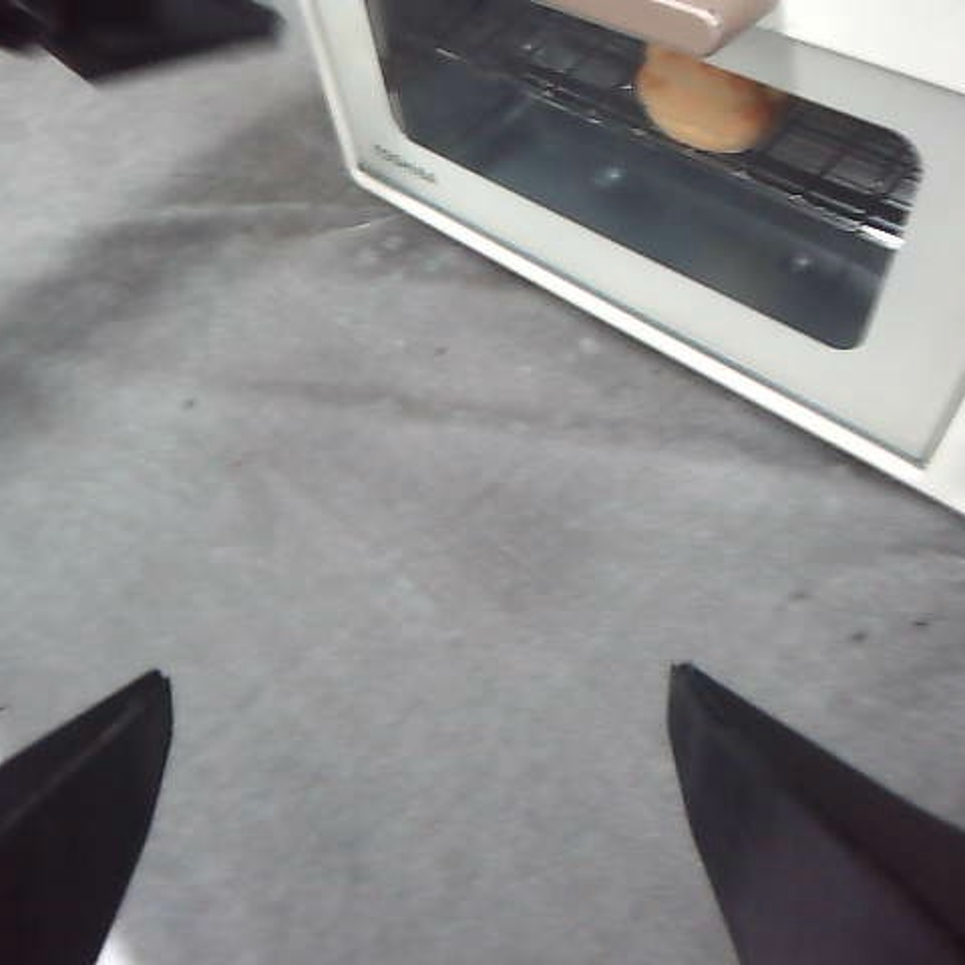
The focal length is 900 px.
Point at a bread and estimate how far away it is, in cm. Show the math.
Pixel: (704, 105)
Edge pixels: (635, 79), (768, 132)
Size in the image = sqrt((768 - 635)^2 + (132 - 79)^2) = 143 px
Real size: about 5.4 cm
Depth = focal length * real size / size in the image = 900 * 5.4 / 143 = 34.0 cm
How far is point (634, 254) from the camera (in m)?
0.366
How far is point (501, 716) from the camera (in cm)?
33.8
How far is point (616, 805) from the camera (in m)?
0.315
